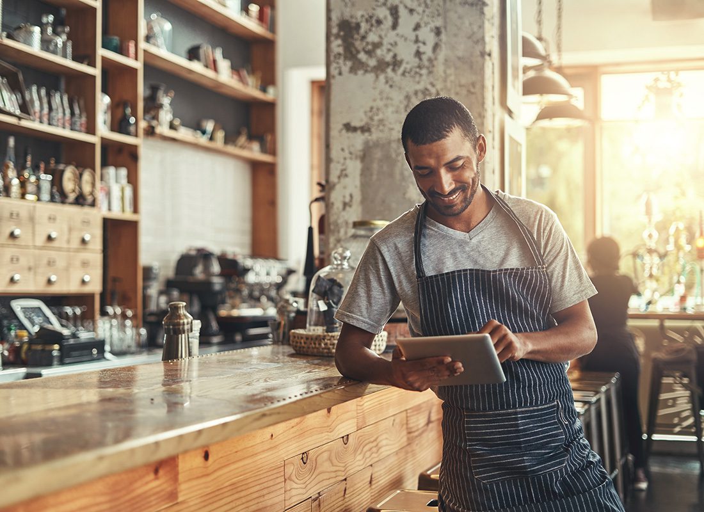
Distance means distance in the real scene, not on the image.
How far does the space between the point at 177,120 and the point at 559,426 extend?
16.1 feet

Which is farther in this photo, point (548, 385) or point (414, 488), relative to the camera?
point (414, 488)

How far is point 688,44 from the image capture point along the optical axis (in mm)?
6812

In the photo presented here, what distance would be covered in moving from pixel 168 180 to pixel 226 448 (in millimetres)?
4824

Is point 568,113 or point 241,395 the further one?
point 568,113

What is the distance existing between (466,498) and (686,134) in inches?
244

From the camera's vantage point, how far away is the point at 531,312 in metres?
1.71

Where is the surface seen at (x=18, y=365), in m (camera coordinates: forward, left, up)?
(4.18, 1.70, -0.56)

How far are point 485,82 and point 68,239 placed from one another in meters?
2.73

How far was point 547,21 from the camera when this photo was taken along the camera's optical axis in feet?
22.9

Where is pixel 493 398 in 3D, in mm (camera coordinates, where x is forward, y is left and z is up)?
(1658, -286, -287)

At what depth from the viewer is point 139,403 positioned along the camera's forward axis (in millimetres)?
1517

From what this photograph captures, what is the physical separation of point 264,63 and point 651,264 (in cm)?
376

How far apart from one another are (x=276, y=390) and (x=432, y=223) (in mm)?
491

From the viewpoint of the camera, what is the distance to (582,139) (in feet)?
24.0

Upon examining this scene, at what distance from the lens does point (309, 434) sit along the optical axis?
2.04 metres

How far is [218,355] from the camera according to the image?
253 centimetres

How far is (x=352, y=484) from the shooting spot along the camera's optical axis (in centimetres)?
229

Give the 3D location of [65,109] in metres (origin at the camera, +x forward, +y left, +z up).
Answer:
(4.91, 1.71, 0.87)

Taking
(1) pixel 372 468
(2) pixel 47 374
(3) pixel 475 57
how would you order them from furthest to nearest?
(2) pixel 47 374
(3) pixel 475 57
(1) pixel 372 468

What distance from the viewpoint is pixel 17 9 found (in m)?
4.86

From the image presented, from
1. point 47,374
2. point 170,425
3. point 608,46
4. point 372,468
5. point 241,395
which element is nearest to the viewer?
point 170,425

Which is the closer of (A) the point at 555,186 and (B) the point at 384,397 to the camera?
(B) the point at 384,397
